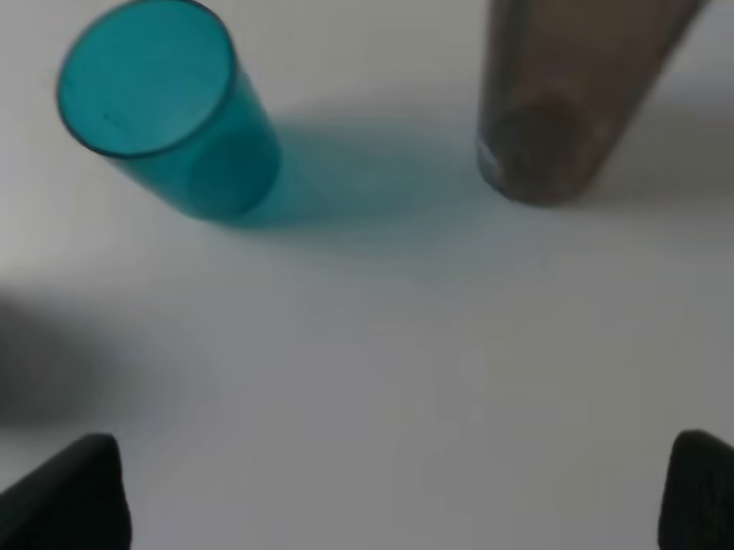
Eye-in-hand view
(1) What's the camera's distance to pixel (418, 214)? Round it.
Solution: About 13 inches.
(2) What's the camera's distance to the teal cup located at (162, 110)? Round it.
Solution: About 13 inches.
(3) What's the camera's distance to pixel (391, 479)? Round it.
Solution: About 13 inches.
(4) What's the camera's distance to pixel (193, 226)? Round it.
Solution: About 14 inches.
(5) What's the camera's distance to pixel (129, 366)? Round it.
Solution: About 13 inches.
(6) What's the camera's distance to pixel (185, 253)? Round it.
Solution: About 14 inches.
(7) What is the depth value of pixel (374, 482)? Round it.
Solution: About 13 inches.
